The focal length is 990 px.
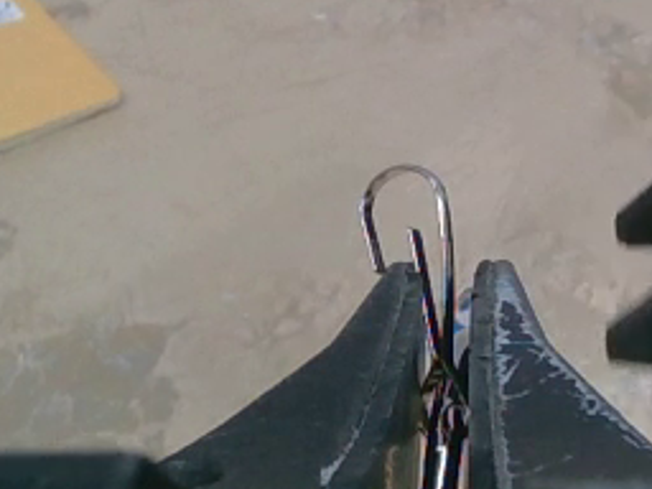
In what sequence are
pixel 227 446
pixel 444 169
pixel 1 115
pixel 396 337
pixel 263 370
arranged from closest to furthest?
pixel 227 446, pixel 396 337, pixel 263 370, pixel 1 115, pixel 444 169

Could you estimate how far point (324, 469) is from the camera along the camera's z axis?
79 millimetres

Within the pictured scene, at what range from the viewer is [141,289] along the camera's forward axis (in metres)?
0.44

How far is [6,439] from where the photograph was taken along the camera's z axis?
395mm

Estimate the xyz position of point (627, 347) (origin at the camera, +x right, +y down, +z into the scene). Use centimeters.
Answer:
(8.1, 2.8, 26.4)

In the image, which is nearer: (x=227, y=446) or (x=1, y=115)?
(x=227, y=446)

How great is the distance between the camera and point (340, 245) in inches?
18.61

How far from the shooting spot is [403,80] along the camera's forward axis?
554 mm

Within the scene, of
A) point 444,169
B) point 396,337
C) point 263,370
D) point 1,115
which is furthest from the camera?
point 444,169

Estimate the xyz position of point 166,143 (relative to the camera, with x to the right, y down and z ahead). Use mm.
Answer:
(-75, -50, 499)

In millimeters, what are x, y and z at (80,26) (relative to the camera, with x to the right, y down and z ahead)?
(-128, -116, 544)

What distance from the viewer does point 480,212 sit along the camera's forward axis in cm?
49.8

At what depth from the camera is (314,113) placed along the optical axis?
0.53 m

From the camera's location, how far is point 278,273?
1.500ft

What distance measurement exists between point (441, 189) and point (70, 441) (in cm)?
20.5

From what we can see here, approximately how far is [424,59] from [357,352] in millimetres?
479

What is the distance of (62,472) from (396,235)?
44.3 centimetres

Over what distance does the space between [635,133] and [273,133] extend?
20.8 cm

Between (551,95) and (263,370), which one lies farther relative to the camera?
(551,95)

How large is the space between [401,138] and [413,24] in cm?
10.1

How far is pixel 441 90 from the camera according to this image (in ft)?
1.82

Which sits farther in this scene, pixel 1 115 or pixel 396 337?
pixel 1 115

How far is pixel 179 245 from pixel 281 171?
0.218ft
